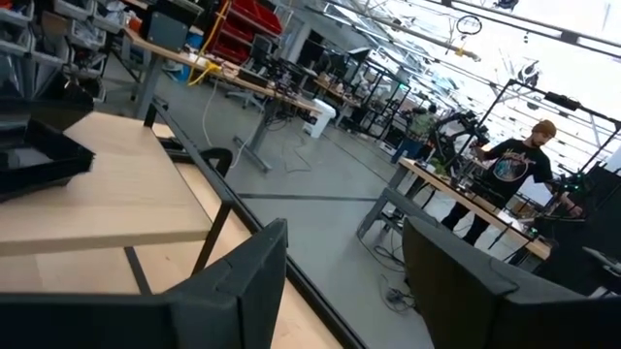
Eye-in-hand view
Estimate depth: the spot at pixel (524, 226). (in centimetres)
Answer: It's 237.4 cm away.
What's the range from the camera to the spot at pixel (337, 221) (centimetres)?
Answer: Roughly 279.9 cm from the viewpoint.
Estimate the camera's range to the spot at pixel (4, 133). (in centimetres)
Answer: Its depth is about 21.7 cm.
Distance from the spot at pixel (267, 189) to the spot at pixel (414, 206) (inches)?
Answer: Around 48.3 in.
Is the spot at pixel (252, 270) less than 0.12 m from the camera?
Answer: Yep
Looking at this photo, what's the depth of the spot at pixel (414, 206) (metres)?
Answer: It's roughly 2.548 m from the lens.
